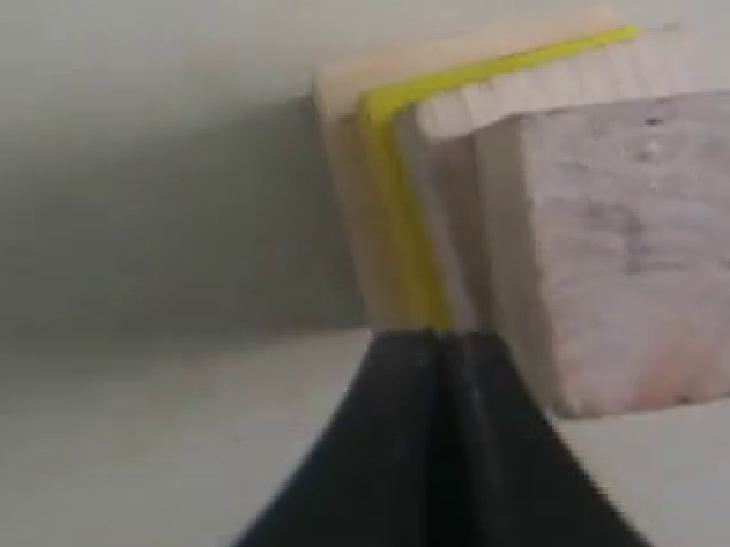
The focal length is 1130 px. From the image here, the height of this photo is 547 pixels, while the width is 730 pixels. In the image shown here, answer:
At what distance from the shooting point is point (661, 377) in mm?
140

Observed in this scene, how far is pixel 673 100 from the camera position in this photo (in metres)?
0.139

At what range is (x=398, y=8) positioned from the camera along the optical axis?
360mm

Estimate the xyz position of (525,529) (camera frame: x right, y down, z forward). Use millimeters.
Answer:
(11, 18, 82)

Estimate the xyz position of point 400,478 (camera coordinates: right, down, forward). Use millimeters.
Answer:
(3, 15, 90)

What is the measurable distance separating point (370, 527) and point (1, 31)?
30.7 centimetres

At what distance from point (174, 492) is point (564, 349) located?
24.9cm

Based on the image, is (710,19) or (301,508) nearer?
(301,508)

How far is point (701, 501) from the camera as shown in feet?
1.240

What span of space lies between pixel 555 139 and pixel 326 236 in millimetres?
228

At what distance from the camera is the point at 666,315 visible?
0.459ft

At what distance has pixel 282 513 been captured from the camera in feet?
0.279

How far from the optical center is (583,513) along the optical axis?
0.278 ft

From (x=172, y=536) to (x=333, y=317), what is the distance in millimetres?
81

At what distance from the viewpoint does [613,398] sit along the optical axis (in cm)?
14.0

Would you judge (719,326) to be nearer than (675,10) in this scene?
Yes

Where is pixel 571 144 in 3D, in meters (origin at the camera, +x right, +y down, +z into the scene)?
(0.026, -0.016, 0.139)

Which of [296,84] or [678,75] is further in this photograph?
[296,84]

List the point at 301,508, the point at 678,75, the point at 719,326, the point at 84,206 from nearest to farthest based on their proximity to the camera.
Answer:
the point at 301,508 < the point at 719,326 < the point at 678,75 < the point at 84,206

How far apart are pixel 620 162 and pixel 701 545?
27.1 cm

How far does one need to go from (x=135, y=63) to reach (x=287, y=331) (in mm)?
97

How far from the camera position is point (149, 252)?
1.185ft

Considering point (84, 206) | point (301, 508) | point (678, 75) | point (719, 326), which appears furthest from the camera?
point (84, 206)
